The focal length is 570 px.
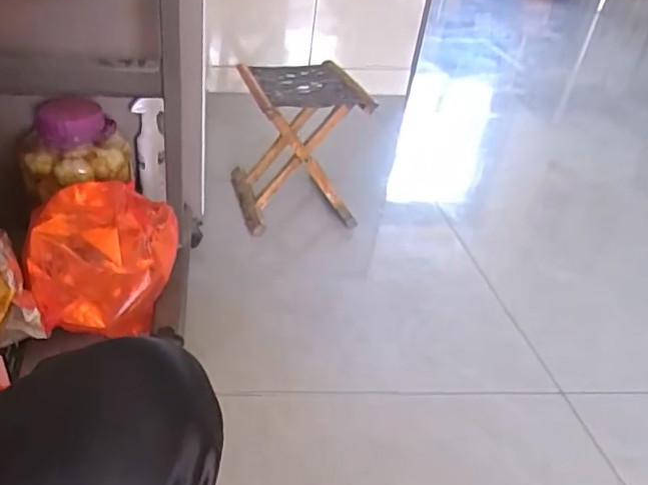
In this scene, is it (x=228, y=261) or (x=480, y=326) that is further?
(x=228, y=261)

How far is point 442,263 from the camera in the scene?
130.1 centimetres

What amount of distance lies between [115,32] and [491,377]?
900 mm

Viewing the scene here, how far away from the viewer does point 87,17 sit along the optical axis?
3.320 ft

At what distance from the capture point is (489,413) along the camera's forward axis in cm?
97.0

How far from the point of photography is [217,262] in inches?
51.65

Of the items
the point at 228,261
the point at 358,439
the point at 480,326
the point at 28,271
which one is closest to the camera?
the point at 28,271

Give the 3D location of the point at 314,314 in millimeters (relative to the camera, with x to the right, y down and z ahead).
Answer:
(-21, 149, 1162)

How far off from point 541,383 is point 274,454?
1.605 ft

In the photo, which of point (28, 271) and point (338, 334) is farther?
point (338, 334)

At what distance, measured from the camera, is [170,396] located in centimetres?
33.7

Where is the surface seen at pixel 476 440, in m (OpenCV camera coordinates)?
(0.234, 0.314, 0.923)

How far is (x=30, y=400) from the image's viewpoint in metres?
0.314

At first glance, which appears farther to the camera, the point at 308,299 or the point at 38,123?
the point at 308,299

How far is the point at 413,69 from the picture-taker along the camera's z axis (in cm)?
239.6

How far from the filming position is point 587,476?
0.891 metres

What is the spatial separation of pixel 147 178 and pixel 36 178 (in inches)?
11.02

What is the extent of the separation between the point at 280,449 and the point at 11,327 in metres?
0.447

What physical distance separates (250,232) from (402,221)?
351mm

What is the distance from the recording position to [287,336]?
1105 millimetres

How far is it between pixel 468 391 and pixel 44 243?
733 millimetres

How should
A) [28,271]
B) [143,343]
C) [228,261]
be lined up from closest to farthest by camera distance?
[143,343]
[28,271]
[228,261]

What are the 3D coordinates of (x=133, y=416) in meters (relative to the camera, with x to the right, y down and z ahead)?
(-0.116, 0.107, 0.328)
